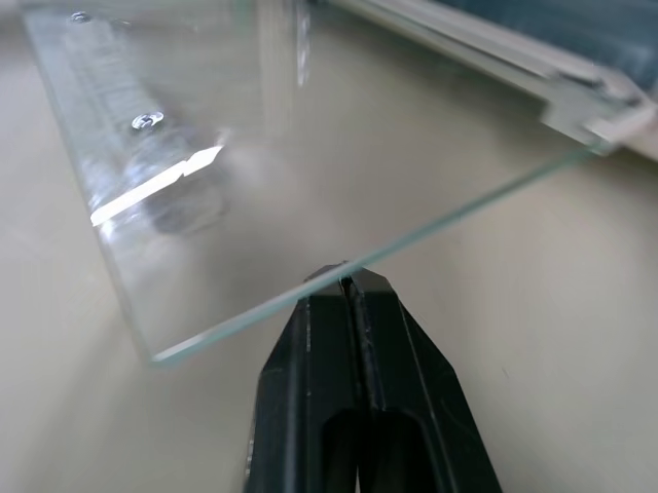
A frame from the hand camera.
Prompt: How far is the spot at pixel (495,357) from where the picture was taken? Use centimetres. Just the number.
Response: 10.9

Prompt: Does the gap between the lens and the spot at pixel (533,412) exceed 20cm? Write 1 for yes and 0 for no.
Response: 0

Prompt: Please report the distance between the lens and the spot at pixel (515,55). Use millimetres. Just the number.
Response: 144

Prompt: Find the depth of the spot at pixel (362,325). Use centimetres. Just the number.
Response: 6.9

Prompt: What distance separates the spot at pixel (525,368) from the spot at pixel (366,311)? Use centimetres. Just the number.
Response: 6.2

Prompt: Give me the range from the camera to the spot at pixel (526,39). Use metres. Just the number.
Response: 0.147

